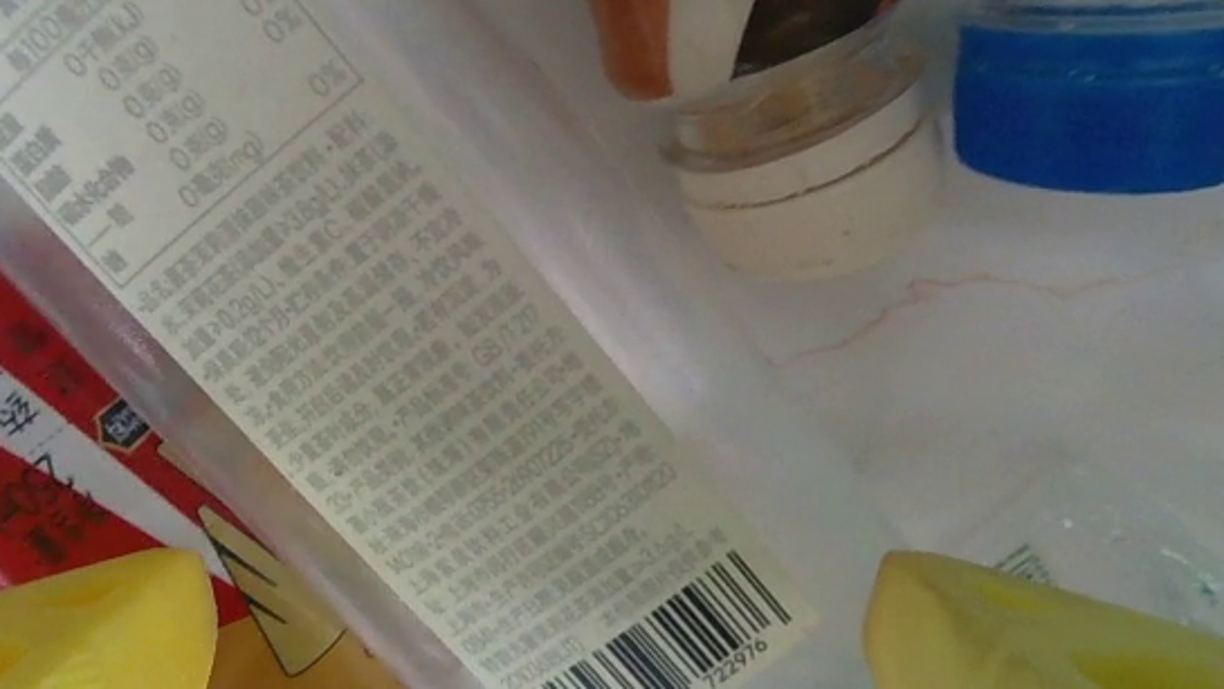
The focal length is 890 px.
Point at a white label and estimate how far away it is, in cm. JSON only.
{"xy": [135, 66], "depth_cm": 7.8}
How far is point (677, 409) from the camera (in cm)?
14.6
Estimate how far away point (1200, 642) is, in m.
0.071
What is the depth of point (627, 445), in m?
0.088
